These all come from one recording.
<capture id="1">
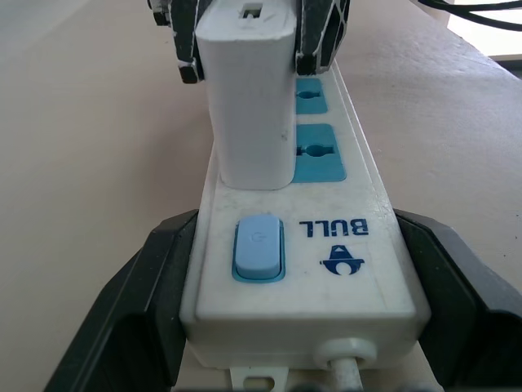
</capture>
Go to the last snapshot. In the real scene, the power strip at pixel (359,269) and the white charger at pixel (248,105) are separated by 4.7 cm, point to point.
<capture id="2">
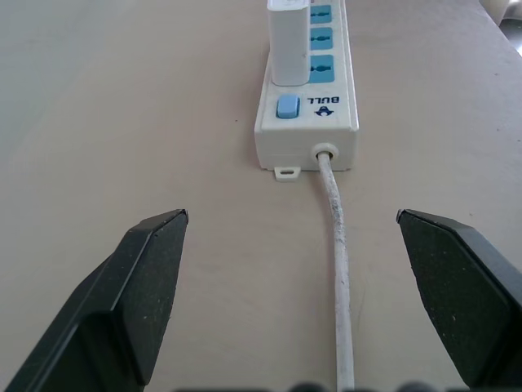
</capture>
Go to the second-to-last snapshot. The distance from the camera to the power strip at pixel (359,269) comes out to 7.7 cm.
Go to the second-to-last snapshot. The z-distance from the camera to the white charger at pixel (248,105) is 7.6 cm.
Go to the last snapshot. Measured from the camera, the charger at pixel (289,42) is 18.1 cm away.
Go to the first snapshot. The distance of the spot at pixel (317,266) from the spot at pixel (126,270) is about 4.4 cm.
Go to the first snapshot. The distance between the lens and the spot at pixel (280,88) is 7.3 cm.
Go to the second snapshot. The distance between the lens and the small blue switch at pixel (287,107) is 18.5 cm.
